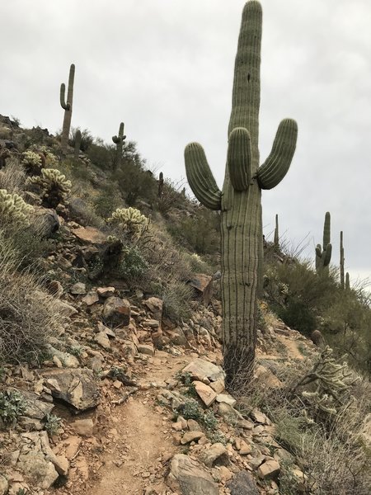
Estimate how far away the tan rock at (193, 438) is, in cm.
360.8
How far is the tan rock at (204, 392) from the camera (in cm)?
437.9
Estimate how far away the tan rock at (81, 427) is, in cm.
339.6
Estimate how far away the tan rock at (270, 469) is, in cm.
350.8
